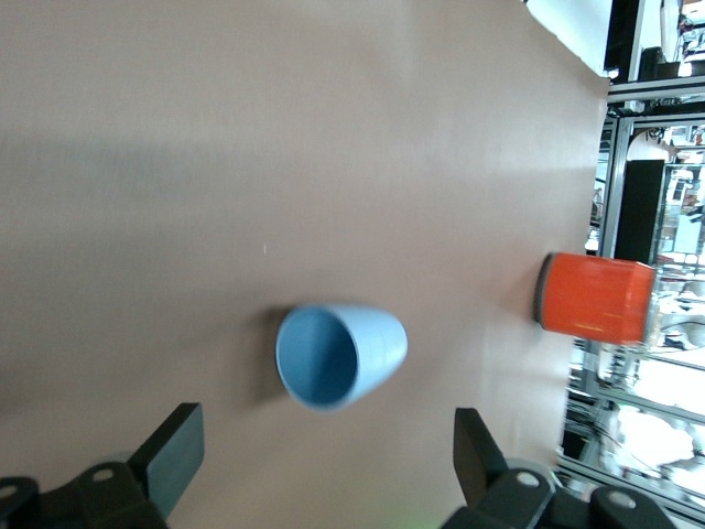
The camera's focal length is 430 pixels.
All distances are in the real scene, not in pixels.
- How far off is point column 170, row 151 from point column 489, row 475?
- 23.6 cm
- Depth to point column 66, row 301, please.
- 21.9 cm
- Give me the depth of point column 299, row 371.
- 34.1 cm
- Find the distance between point column 498, row 260 and point column 66, row 301.
- 62.1 cm
- Tell me how far into the scene point column 498, row 260 sits, measured from the camera.
- 70.6 cm
- Please verify whether the lens is less than 200 cm from point column 578, row 208.
- yep
- Which one is more distant from the lens: point column 291, row 479 or point column 170, row 151?
- point column 291, row 479
- Please tell me the depth of point column 489, row 475 as seen from the camera.
- 11.4 cm
